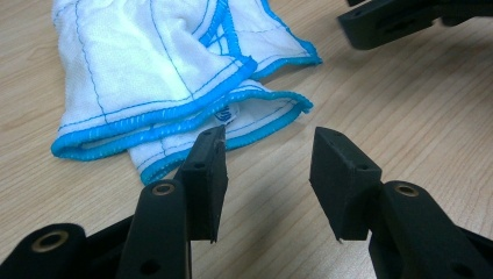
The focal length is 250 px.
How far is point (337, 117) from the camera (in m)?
0.15
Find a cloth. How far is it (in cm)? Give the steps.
Pixel: (163, 58)
Opposite edges: (66, 92), (291, 92)
Span in pixels = 291 - 66 = 225 px
Real span ≈ 12.6 cm
Depth = focal length * real span / span in pixels = 250 * 12.6 / 225 = 14.0 cm
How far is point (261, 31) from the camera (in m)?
0.19
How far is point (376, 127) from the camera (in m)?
0.15
